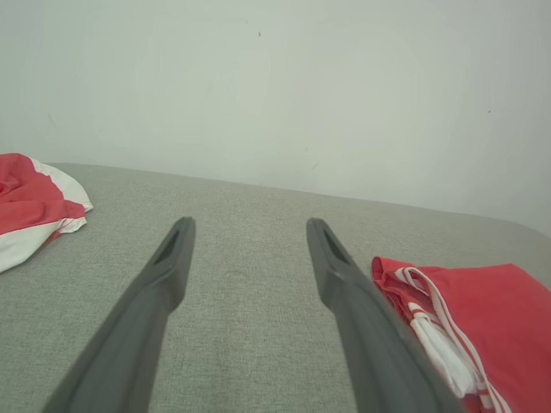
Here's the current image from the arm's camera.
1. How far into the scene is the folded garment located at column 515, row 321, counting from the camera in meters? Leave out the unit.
0.252
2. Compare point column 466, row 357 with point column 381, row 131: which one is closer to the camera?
point column 466, row 357
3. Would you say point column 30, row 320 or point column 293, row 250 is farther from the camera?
point column 293, row 250
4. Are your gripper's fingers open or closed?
Open
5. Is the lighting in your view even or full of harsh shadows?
Fairly even and soft
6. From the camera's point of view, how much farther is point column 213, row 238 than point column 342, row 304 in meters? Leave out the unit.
0.229
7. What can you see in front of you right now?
Between my two dark gripper fingers is an empty stretch of grey, fabric-like surface, with red and white cloth items at the left and right edges and a plain pale wall behind.
